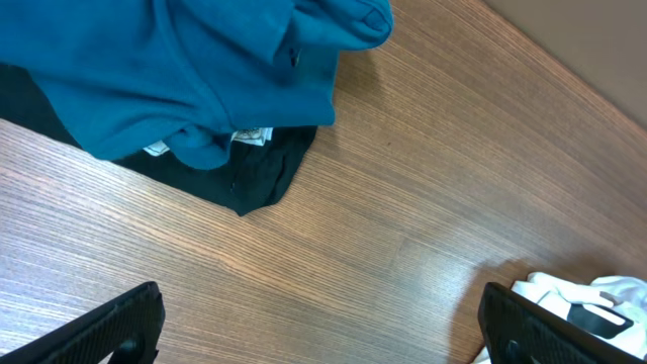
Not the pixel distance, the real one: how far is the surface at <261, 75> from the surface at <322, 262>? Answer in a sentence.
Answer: My estimate is 19 centimeters.
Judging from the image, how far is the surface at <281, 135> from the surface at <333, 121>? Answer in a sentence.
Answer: The distance is about 6 centimeters.
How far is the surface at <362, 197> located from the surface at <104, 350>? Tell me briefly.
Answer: Straight line: 28 centimeters.
